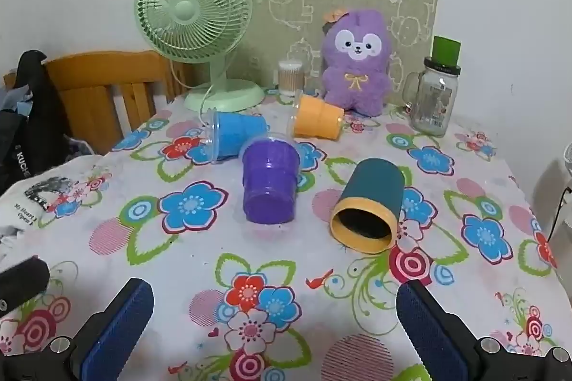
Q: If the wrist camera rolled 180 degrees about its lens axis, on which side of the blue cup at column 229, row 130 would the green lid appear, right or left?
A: Left
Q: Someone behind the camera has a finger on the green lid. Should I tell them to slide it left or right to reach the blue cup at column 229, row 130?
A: Left
